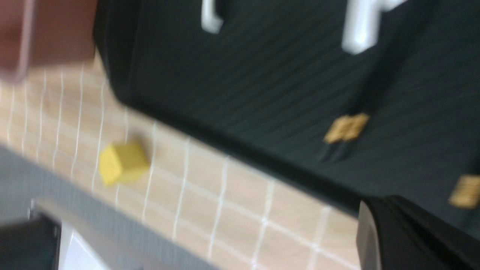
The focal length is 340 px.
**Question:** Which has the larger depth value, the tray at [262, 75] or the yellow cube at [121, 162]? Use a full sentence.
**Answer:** Of the two, the tray at [262, 75] and the yellow cube at [121, 162], the farther is the yellow cube.

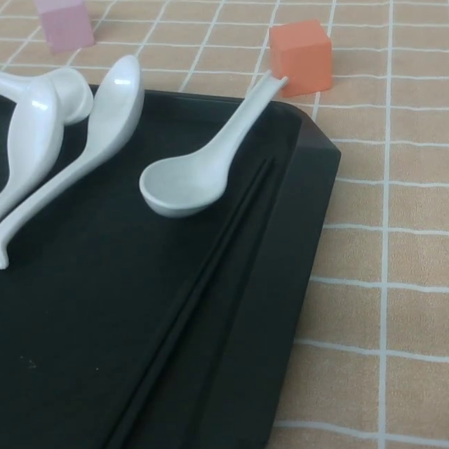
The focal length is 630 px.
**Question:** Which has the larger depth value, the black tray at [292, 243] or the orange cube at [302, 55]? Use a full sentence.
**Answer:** Of the two, the black tray at [292, 243] and the orange cube at [302, 55], the farther is the orange cube.

